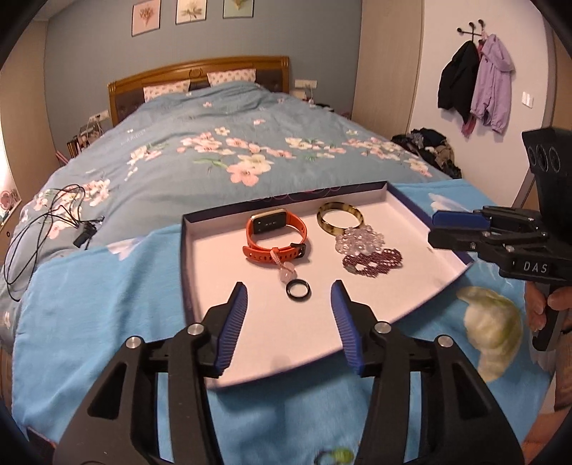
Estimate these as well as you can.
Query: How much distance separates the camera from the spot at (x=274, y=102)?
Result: 1487 millimeters
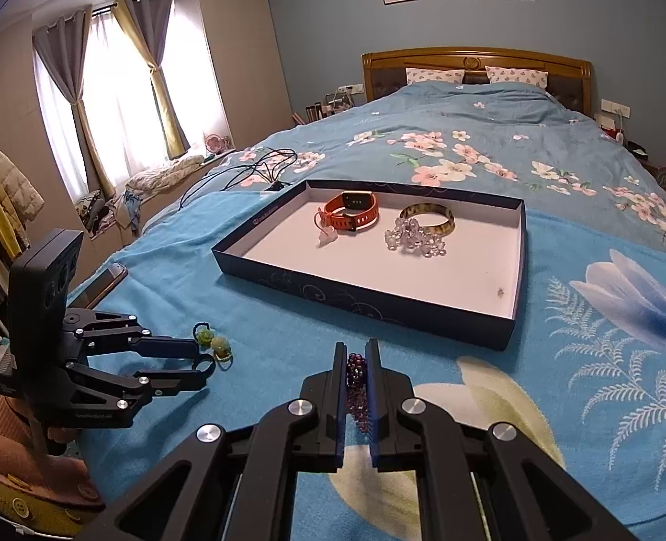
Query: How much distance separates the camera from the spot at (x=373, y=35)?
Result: 1864 millimeters
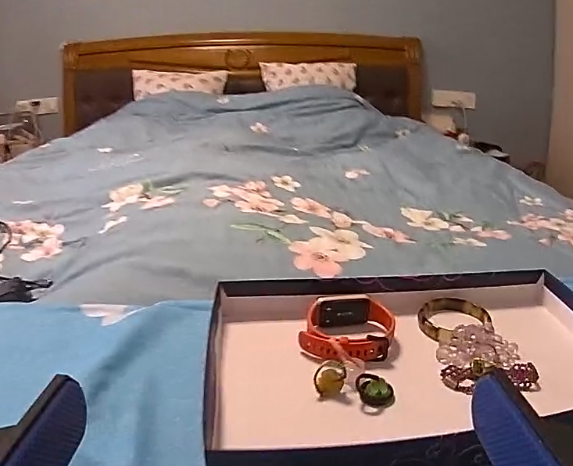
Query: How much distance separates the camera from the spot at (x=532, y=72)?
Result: 2391 millimeters
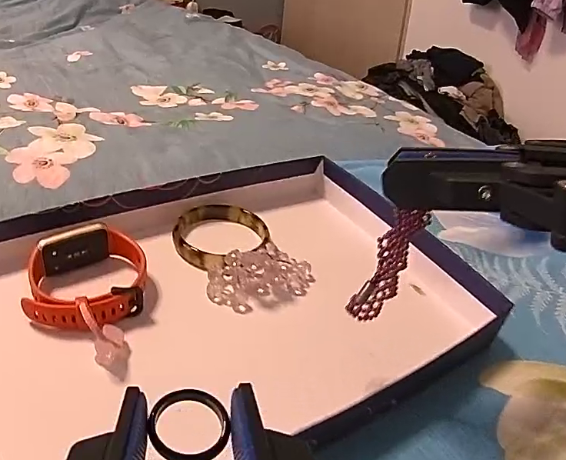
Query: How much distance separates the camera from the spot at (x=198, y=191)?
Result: 314 millimeters
